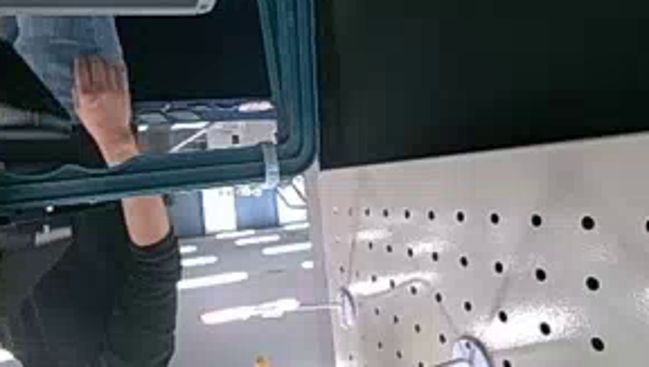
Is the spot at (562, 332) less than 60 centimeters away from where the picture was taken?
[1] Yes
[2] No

[1] Yes

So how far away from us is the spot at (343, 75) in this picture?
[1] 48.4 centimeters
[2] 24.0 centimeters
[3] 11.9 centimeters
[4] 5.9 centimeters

[1] 48.4 centimeters

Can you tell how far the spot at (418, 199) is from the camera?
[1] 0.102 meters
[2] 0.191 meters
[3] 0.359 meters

[3] 0.359 meters

